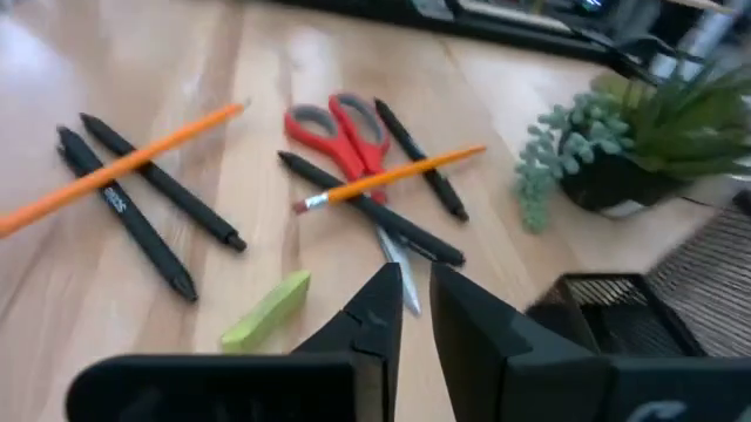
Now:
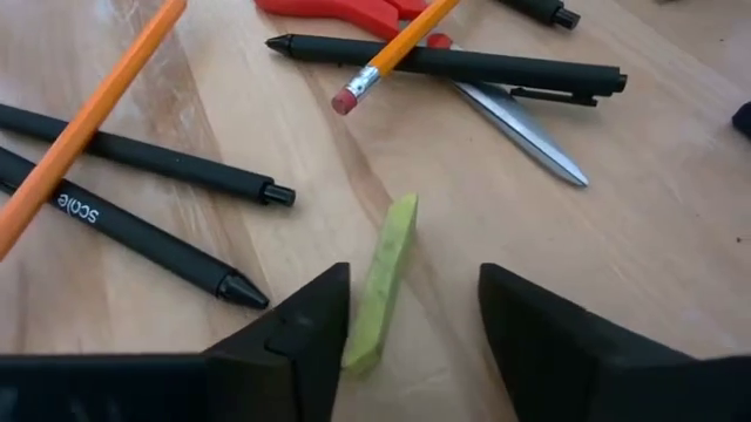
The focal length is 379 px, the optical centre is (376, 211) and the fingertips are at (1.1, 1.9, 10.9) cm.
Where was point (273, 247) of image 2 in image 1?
[216, 270]
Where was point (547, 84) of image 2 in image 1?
[423, 246]
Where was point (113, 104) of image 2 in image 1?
[166, 149]
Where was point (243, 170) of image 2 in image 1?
[222, 219]
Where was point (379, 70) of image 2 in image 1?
[329, 199]
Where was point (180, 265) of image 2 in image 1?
[157, 258]
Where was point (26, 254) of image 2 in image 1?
[63, 216]
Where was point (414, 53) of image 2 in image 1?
[358, 197]
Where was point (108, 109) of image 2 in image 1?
[162, 151]
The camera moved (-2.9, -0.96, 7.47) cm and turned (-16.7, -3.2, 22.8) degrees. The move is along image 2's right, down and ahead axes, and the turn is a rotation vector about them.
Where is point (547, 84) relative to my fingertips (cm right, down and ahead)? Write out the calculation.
Match in image 1: (423, 246)
Lens distortion: small
With the camera's turn undone = (423, 246) rotated by (16.7, 3.2, -22.8) degrees = (434, 111)
Disparity in x = 434 − 547 = -113 px
Pixels from centre = 434 − 376 = 58 px
Depth = (focal length × move right − pixels from centre × move ahead) ÷ disparity = (379 × (-2.9) − 58 × 7.47) ÷ (-113) = (-1099.1 − 433.26) ÷ (-113) = -1532.36 ÷ (-113) = 13.6 cm
Right of the camera = (x − centre x) × depth ÷ focal length = (547 − 376) × 13.6 ÷ 379 = 6.1 cm
Down from the camera = (y − centre y) × depth ÷ focal length = (84 − 211) × 13.6 ÷ 379 = -4.6 cm
Offset = (right, down, depth) − fingertips = (6.1, -4.6, 13.6) − (1.1, 1.9, 10.9) = (5.0, -6.5, 2.7) cm
Would the fingertips close on that exact spot? no
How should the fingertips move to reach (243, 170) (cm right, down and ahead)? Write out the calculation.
Match in image 1: (222, 219)
Lens distortion: small
With the camera's turn undone = (222, 219) rotated by (16.7, 3.2, -22.8) degrees = (237, 166)
Disparity in x = 237 − 243 = -6 px, too small to triangulate
Estimated depth ≈ 12.7 cm
Right of the camera = (x − centre x) × depth ÷ focal length = (243 − 376) × 12.7 ÷ 379 = -4.5 cm
Down from the camera = (y − centre y) × depth ÷ focal length = (170 − 211) × 12.7 ÷ 379 = -1.4 cm
Offset = (right, down, depth) − fingertips = (-4.5, -1.4, 12.7) − (1.1, 1.9, 10.9) = (-5.6, -3.3, 1.8) cm
Would the fingertips close on that exact spot? no
